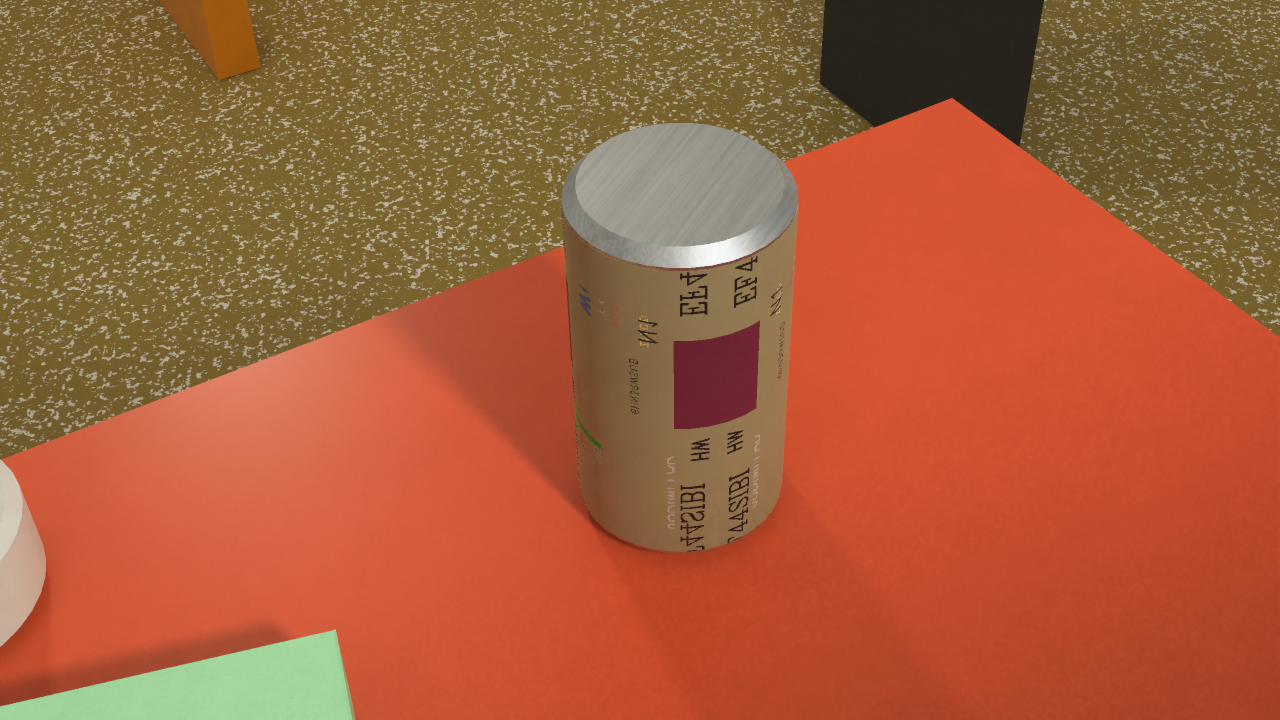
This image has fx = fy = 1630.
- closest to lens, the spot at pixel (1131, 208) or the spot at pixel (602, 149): the spot at pixel (602, 149)
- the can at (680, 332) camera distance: 45 cm
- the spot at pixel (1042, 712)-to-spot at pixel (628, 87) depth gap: 169 cm
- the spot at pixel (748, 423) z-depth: 48 cm
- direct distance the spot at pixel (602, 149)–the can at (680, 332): 6 cm
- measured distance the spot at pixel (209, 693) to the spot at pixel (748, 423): 17 cm
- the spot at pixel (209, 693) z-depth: 43 cm
